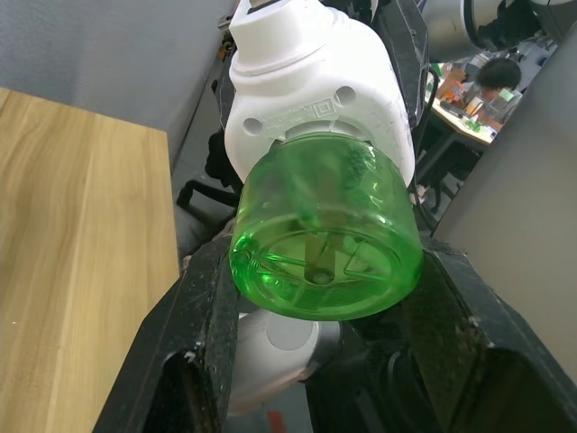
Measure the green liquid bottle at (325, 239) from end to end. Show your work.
Physical size ≈ 4.5 cm
Edge pixels: (325, 133), (325, 319)
Size in the image = 319 - 133 = 186 px
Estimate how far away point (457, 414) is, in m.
0.067
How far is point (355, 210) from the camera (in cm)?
6.9
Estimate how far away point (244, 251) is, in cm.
7.5
